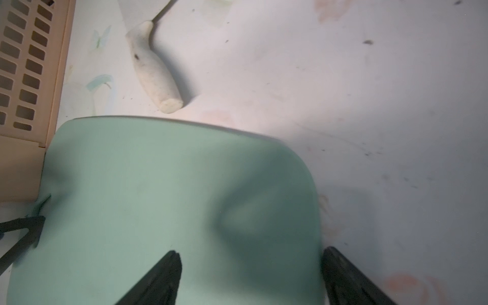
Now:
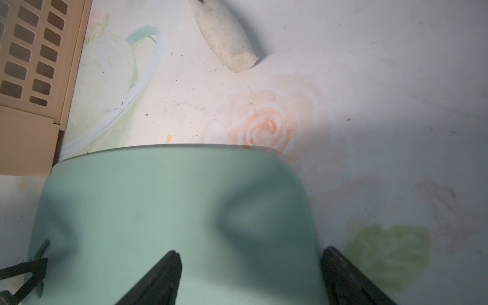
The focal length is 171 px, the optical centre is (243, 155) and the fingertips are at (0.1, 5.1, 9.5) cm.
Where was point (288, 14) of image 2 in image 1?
[209, 62]
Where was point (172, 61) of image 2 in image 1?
[124, 104]
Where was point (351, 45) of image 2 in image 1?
[254, 86]
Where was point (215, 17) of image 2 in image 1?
[146, 71]
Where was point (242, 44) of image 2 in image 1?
[168, 91]
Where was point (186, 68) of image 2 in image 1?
[134, 109]
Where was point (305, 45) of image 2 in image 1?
[222, 87]
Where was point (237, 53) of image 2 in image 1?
[163, 99]
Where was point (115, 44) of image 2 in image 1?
[77, 91]
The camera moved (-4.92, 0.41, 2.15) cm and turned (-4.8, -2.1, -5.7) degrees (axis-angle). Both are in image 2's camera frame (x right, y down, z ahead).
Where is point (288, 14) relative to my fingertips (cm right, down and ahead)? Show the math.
Match in image 1: (209, 62)
Lens distortion: small
With the camera's turn undone = (209, 62) rotated by (4.8, 2.1, 5.7) degrees = (224, 40)
Shift in x = 224 - 288 = -64 px
Pixels from centre = 224 - 243 = -19 px
Depth = (focal length · move right - pixels from centre · move ahead) / shift = (171 · (-4.92) - (-19) · 2.15) / (-64) = (-841.32 - (-40.85)) / (-64) = -800.47 / (-64) = 12.5 cm
Right of the camera ≈ 3.3 cm
Down from the camera ≈ -9.6 cm
From the fingertips = (right, down, depth) - fingertips = (3.3, -9.6, 12.5) - (0.1, 5.1, 9.5) = (3.2, -14.7, 3.0) cm
Between the fingers? no
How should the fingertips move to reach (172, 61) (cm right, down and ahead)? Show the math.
Match in image 1: (124, 104)
Lens distortion: small
With the camera's turn undone = (124, 104) rotated by (4.8, 2.1, 5.7) degrees = (136, 78)
Shift in x = 136 - 172 = -36 px
Pixels from centre = 136 - 243 = -107 px
Depth = (focal length · move right - pixels from centre · move ahead) / shift = (171 · (-4.92) - (-107) · 2.15) / (-36) = (-841.32 - (-230.05)) / (-36) = -611.27 / (-36) = 17.0 cm
Right of the camera ≈ -7.0 cm
Down from the camera ≈ -8.7 cm
From the fingertips = (right, down, depth) - fingertips = (-7.0, -8.7, 17.0) - (0.1, 5.1, 9.5) = (-7.1, -13.8, 7.5) cm
Between the fingers? no
